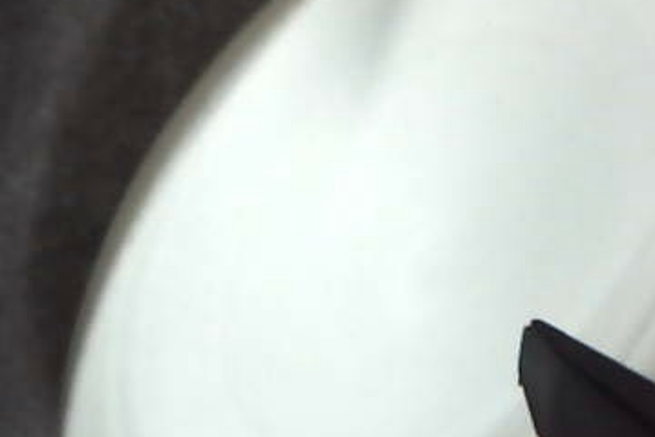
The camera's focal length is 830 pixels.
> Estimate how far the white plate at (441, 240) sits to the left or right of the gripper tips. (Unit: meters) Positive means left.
-0.051
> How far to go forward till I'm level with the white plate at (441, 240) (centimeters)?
6.8
